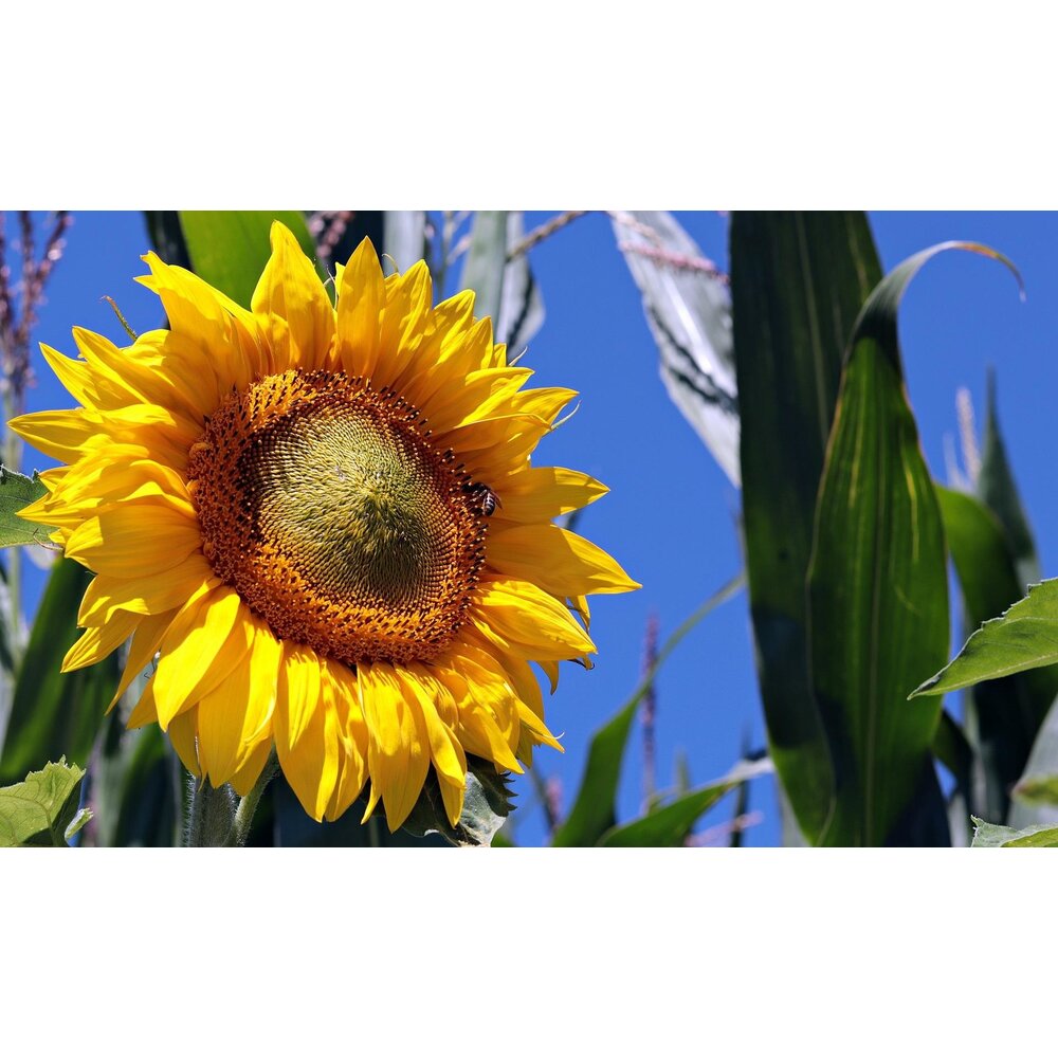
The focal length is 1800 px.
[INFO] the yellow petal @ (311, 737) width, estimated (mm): 21
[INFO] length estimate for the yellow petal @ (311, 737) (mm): 59
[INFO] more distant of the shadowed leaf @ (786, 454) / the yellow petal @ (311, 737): shadowed leaf
